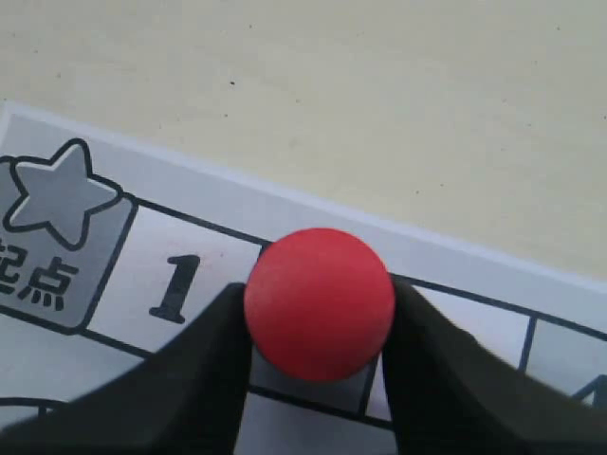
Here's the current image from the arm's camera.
- Estimate the distance from the camera to the surface at <603, 245>.
- about 16.3 centimetres
- Which is nearer to us in this shot, the surface at <566, 227> or the surface at <147, 405>?
- the surface at <147, 405>
- What's the as-the-crow-flies distance from the surface at <544, 265> to the surface at <83, 279>?
- about 15.6 centimetres
- depth of the surface at <60, 135>
- about 17.0 centimetres
